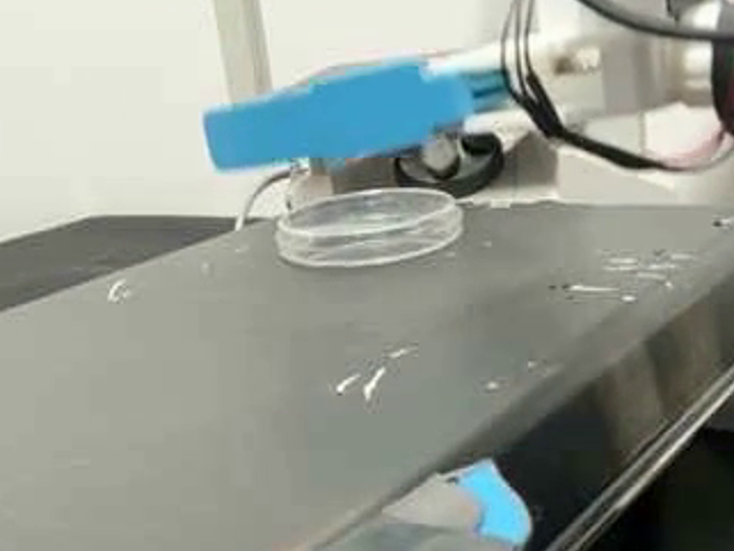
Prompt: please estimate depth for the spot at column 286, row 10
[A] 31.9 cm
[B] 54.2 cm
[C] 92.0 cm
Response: [C] 92.0 cm

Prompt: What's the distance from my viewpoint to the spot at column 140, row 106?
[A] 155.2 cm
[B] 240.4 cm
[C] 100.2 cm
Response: [C] 100.2 cm

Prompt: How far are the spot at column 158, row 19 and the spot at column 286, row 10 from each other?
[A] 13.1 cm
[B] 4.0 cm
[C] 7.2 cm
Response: [A] 13.1 cm

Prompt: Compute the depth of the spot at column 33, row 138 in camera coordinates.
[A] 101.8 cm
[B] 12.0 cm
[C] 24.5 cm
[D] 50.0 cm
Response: [A] 101.8 cm

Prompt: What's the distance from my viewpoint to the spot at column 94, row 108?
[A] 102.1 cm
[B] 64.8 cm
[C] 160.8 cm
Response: [A] 102.1 cm

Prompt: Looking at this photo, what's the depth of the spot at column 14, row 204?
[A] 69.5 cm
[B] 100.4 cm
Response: [B] 100.4 cm

